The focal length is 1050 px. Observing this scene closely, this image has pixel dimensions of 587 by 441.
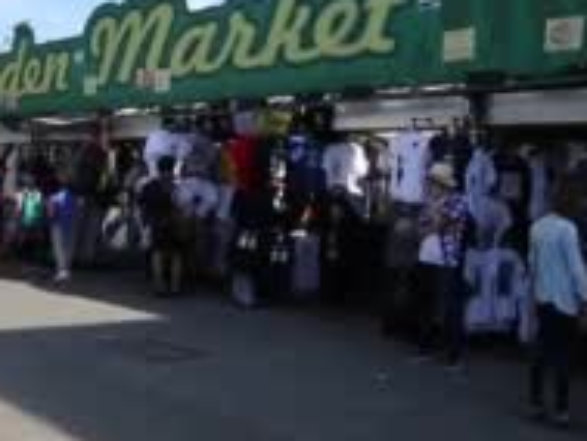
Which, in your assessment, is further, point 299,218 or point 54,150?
point 54,150

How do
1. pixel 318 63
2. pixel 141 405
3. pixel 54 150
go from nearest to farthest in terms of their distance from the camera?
1. pixel 141 405
2. pixel 318 63
3. pixel 54 150

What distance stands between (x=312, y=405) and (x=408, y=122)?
14.1 ft

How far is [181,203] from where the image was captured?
13.1m

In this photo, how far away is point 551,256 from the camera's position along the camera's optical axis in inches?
271

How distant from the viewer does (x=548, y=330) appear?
280 inches

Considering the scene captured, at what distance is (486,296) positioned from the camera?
9557mm

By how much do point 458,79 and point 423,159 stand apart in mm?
841

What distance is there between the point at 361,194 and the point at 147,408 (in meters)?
5.47

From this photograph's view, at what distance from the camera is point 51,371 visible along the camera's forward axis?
8.48 metres

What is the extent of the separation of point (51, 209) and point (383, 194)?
529 cm

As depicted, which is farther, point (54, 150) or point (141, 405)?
point (54, 150)

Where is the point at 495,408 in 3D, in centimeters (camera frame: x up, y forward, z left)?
(-137, 754, -148)

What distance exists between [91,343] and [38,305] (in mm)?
2642

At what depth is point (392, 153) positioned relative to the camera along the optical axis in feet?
36.1

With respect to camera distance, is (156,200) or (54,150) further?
(54,150)

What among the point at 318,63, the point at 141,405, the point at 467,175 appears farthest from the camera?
the point at 318,63

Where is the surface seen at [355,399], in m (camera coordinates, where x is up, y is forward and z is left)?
(-1.32, 7.66, -0.46)

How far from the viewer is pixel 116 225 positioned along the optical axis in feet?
53.7

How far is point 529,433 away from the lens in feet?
22.4

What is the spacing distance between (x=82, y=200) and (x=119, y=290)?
2347 mm

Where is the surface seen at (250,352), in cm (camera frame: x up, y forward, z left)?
(-120, 943, 39)

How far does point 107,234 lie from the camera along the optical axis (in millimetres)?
16313
